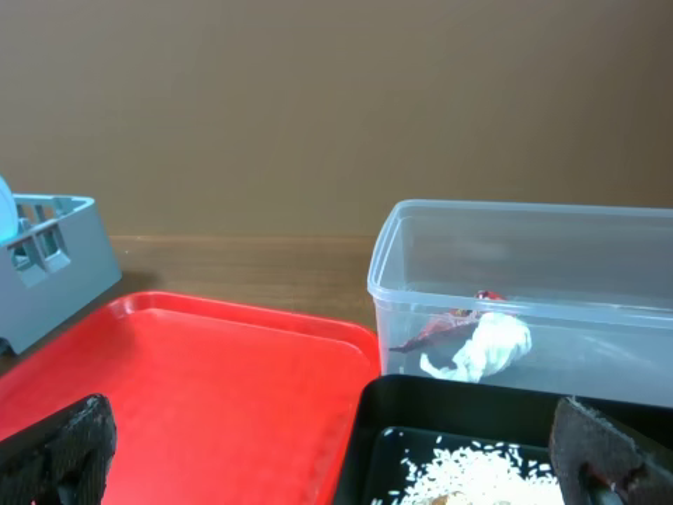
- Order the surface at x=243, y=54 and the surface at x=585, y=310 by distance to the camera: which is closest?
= surface at x=585, y=310
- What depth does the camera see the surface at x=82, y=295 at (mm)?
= 497
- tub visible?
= yes
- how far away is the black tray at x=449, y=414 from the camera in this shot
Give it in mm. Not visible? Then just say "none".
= 317
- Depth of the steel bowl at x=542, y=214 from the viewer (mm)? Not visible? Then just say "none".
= none
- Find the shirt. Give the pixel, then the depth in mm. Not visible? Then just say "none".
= none
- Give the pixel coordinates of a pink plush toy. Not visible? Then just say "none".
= none
